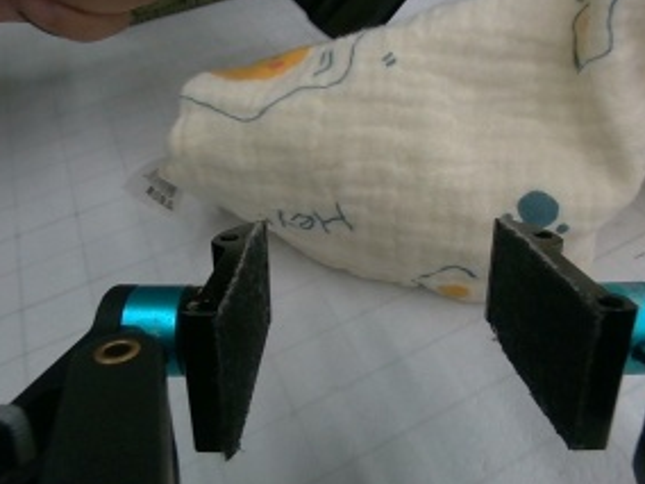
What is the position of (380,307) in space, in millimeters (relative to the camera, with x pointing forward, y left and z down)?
(162, -19, 22)

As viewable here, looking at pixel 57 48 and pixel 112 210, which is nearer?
pixel 112 210

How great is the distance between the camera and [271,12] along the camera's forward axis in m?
0.309

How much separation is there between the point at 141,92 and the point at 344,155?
0.526 ft

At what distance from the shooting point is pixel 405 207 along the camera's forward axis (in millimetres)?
146

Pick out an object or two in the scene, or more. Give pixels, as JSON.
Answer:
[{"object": "small label", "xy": [153, 182]}]

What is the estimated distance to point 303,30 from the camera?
28.9 centimetres

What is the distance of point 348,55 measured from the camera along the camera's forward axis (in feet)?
0.494

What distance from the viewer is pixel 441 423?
13.6cm

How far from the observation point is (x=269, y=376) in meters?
0.150

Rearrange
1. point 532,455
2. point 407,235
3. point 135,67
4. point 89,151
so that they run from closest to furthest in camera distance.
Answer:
point 532,455
point 407,235
point 89,151
point 135,67

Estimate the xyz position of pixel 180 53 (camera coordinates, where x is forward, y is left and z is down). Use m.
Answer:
(0.284, 0.081, -0.108)

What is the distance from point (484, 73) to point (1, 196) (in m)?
0.202

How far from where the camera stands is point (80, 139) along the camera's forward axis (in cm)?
23.7

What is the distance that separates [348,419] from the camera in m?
0.139

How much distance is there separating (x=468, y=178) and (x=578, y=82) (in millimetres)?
42

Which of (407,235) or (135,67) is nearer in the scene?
(407,235)

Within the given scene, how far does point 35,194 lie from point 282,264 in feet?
0.390
